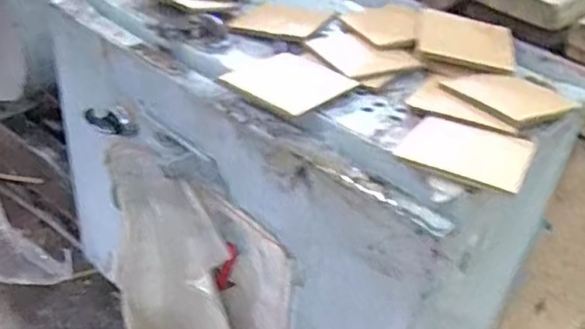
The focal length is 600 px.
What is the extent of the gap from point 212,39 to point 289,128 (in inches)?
4.76

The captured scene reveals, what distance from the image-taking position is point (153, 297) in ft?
1.788

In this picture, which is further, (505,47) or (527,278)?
(527,278)

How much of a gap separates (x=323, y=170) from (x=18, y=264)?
18.51 inches

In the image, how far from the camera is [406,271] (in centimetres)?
33.1

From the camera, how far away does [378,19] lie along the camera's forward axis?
0.484m

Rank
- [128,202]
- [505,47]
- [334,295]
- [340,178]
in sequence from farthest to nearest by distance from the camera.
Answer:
[128,202] → [505,47] → [334,295] → [340,178]

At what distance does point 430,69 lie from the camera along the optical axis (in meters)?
0.436

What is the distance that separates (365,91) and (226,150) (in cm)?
10.3

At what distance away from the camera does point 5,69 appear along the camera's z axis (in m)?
0.731

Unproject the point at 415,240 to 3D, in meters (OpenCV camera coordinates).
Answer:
(0.065, 0.040, 0.316)

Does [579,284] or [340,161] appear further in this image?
[579,284]

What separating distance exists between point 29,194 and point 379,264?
0.981 m

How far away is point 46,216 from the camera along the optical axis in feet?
3.542

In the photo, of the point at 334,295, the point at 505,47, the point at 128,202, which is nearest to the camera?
the point at 334,295

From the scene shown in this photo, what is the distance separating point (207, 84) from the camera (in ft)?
1.329

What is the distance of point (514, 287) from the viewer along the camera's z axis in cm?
54.3

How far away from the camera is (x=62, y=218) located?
105.5 centimetres

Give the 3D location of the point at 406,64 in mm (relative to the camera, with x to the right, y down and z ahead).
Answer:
(83, -73, 436)

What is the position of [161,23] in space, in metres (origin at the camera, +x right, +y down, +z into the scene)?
(-0.097, -0.105, 0.444)

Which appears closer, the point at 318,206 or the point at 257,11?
the point at 318,206

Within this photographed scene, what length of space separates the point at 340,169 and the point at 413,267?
0.069 metres

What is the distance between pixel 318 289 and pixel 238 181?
9.4 centimetres
